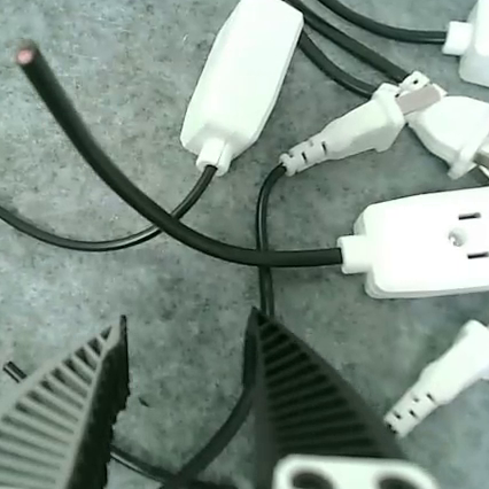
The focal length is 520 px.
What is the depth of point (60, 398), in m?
0.094
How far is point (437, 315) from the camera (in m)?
0.170
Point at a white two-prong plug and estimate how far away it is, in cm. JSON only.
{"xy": [478, 355], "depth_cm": 14.8}
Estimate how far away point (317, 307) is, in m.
0.168
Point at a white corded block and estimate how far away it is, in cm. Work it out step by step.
Position in the image: (241, 80)
Edges: (204, 68), (275, 98)
Apparent span = sqrt((275 - 204)**2 + (98 - 68)**2) = 77 px
Physical span ~ 2.5 cm
Depth = focal length * physical span / apparent span = 520 * 2.5 / 77 = 16.9 cm
